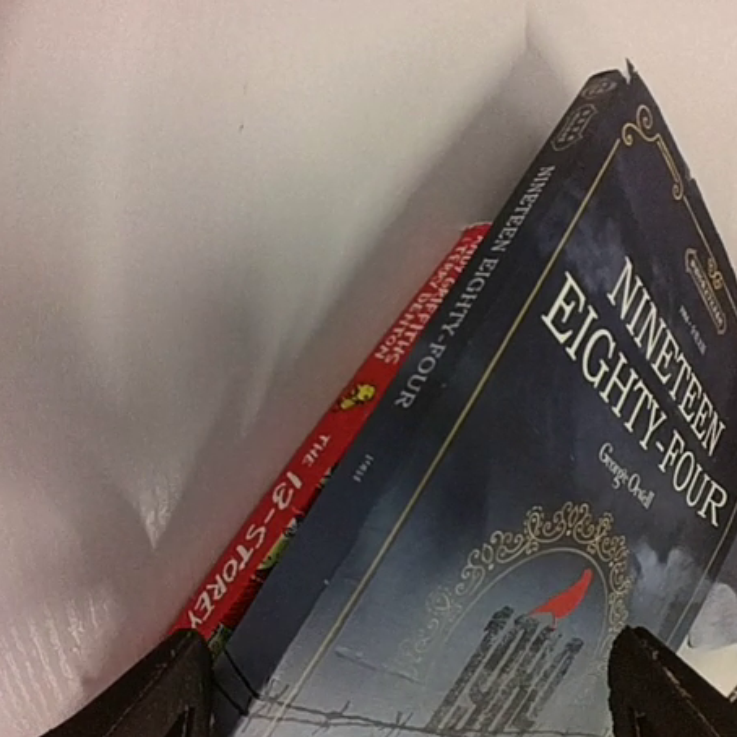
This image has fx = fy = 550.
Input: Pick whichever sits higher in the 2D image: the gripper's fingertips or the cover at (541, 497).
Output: the cover at (541, 497)
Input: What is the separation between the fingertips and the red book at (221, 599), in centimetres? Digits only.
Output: 4.3
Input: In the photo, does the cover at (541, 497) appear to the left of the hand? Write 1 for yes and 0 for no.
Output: 0
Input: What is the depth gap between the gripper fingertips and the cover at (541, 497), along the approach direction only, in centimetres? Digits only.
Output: 3.9
